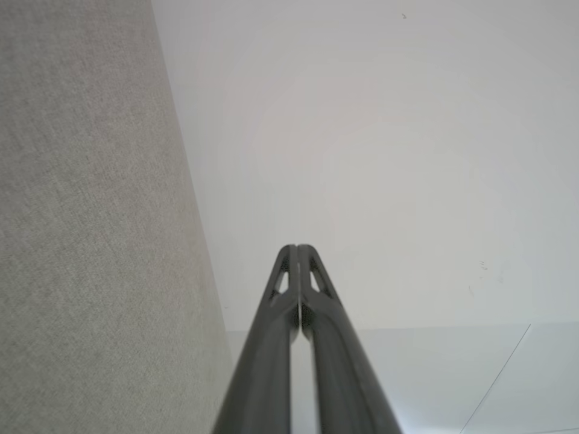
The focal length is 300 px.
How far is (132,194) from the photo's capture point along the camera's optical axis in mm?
254

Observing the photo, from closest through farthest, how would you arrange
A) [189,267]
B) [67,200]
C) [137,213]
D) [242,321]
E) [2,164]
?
[2,164] < [67,200] < [137,213] < [189,267] < [242,321]

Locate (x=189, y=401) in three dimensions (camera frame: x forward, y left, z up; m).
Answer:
(0.373, 0.123, -0.227)

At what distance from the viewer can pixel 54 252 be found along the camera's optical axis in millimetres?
176

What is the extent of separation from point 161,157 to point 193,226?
0.117m

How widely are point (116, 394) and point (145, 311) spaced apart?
0.214ft

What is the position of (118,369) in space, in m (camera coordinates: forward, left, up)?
(0.233, 0.132, -0.118)

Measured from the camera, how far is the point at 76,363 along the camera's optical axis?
0.192m

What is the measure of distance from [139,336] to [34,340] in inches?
4.13

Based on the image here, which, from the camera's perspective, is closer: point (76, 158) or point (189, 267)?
point (76, 158)

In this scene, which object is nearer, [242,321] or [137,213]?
[137,213]

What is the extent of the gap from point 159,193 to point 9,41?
169 millimetres

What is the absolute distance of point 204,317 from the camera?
1.440 feet

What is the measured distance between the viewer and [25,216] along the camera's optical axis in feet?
0.516

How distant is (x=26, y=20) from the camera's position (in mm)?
154

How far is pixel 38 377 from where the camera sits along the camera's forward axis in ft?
0.546

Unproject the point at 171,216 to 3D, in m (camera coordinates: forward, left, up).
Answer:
(0.329, 0.129, 0.002)

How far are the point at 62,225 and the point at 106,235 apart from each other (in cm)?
4.0

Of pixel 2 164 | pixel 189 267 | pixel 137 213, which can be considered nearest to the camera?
pixel 2 164

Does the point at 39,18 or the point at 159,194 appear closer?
the point at 39,18

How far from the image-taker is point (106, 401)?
221 mm

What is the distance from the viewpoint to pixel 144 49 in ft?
0.923

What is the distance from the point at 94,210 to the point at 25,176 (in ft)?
0.177
